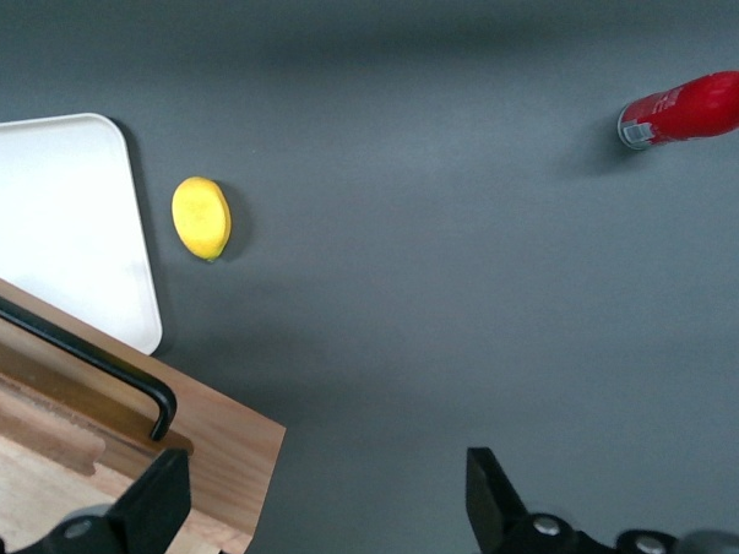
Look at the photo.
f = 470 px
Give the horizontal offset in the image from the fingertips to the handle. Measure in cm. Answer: left 10.3 centimeters
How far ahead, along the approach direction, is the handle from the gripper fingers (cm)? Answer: roughly 10.4 centimeters
